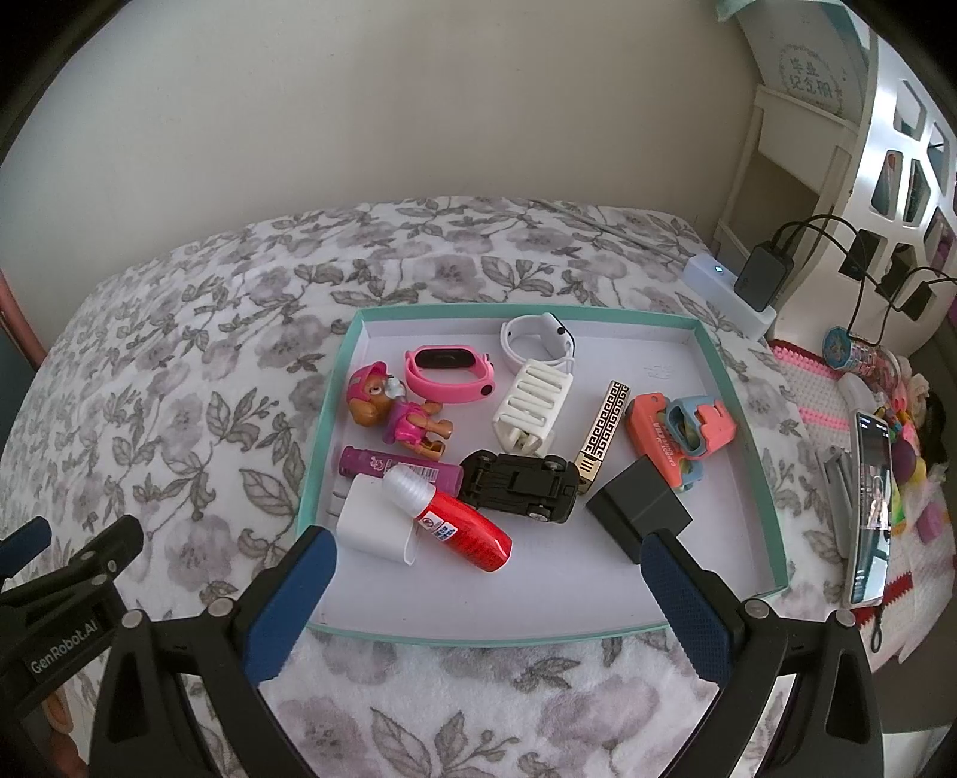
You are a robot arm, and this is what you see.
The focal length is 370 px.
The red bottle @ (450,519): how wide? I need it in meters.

I'd put it at 0.022 meters.

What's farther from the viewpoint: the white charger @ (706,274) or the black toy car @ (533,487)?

The white charger, it's more distant.

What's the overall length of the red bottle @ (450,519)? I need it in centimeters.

Around 7.6 centimeters, longest side.

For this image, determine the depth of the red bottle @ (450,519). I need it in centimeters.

Its depth is about 17.5 centimeters.

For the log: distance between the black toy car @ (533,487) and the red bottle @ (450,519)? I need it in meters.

About 0.047 meters.

